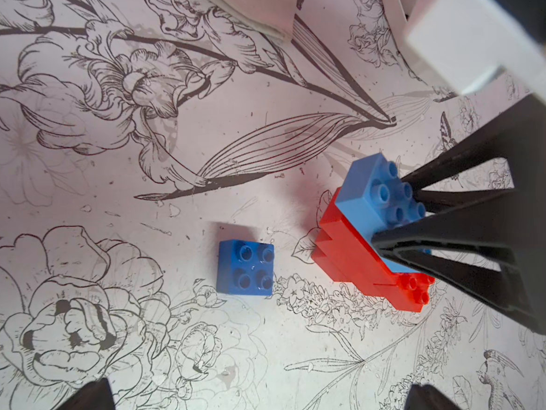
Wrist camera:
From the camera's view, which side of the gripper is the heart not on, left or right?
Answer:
left
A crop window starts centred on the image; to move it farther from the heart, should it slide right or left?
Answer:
left
